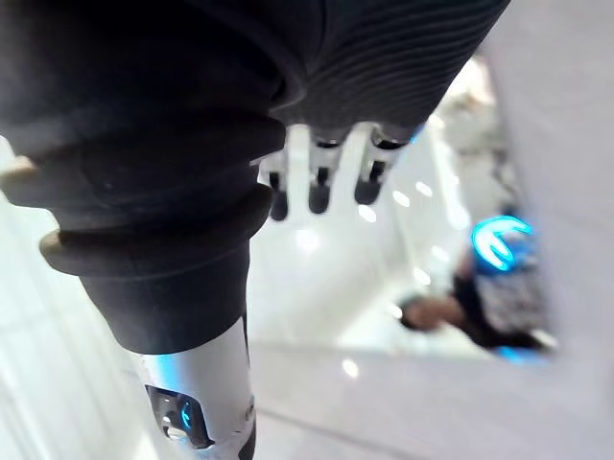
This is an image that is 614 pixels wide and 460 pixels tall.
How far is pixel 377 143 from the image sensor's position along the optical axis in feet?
0.41

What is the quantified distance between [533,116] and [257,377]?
677 millimetres

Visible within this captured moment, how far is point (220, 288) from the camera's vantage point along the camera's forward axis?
69 mm

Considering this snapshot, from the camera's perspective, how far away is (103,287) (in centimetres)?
6.2

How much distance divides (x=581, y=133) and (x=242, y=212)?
385 mm

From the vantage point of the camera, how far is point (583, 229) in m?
0.31

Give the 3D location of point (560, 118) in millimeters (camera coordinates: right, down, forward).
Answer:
(265, -123, 293)

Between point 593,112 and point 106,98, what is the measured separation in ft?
1.33

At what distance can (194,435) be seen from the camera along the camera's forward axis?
3.25 inches

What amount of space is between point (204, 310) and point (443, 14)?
0.278 feet

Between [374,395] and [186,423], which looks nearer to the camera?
[186,423]

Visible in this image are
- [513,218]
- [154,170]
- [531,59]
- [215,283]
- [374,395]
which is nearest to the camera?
[154,170]

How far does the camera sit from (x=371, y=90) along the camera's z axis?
0.08m

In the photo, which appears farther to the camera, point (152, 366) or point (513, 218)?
point (513, 218)

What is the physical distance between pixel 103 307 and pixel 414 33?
0.308 ft

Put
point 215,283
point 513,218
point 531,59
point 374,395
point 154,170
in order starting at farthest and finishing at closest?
point 374,395 → point 513,218 → point 531,59 → point 215,283 → point 154,170

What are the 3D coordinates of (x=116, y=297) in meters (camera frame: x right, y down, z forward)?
(-0.040, 0.013, 0.063)

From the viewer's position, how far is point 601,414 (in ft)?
1.00

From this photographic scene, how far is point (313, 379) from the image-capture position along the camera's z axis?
1.940 feet

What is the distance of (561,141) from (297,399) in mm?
616

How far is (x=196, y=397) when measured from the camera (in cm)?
7.8

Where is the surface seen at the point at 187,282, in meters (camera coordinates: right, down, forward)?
(-0.025, 0.010, 0.064)

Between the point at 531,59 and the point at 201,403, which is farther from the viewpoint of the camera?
the point at 531,59
